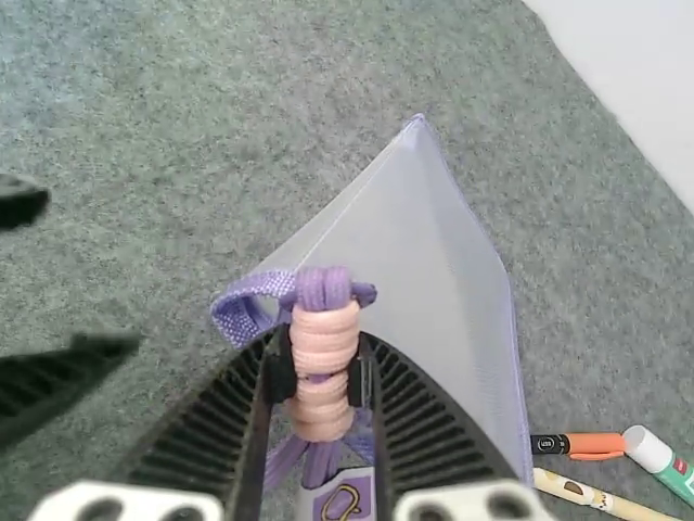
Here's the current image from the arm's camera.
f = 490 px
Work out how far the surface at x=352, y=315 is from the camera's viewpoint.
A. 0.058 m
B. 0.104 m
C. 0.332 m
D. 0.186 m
B.
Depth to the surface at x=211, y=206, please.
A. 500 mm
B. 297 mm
B.
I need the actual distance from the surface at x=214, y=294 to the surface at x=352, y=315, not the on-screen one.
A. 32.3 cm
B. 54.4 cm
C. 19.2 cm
C.
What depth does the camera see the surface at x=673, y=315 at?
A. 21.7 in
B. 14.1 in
B.
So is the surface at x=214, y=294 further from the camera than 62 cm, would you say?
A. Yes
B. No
B.
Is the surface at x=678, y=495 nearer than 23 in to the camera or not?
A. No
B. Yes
B.
